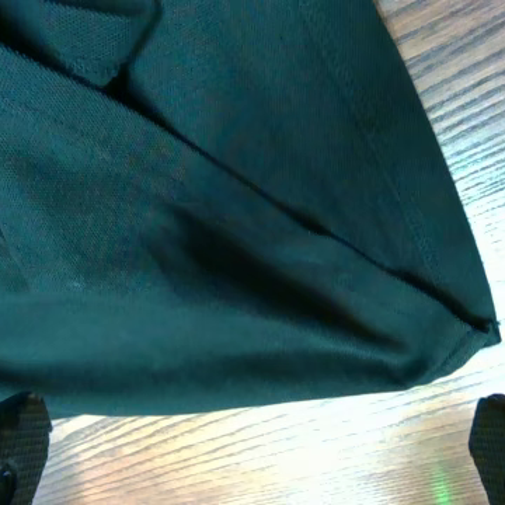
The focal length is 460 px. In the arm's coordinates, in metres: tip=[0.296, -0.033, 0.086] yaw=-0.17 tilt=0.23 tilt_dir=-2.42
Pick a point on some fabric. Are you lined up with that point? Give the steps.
Fabric: pixel (143, 229)
Where the gripper would land: (295, 209)
Gap right in the picture ≈ -0.059 m
Gap up in the picture ≈ -0.012 m
Picture right, in the arm's axes = (cos(yaw), sin(yaw)) = (cos(-0.17), sin(-0.17)) = (0.986, -0.169)
Picture up, in the arm's axes = (-sin(yaw), cos(yaw)) = (0.169, 0.986)
Move = gap right * picture right + gap up * picture up = -0.059 * (0.986, -0.169) + (-0.012) * (0.169, 0.986) = (-0.060, -0.002) m
New position = tip + move = (0.296, -0.033) + (-0.060, -0.002) = (0.236, -0.035) m
Distance to move = sqrt((-0.060)^2 + (-0.002)^2) = 0.060 m
Lined up (within 0.02 m)? 0.060 >= 0.02, so no
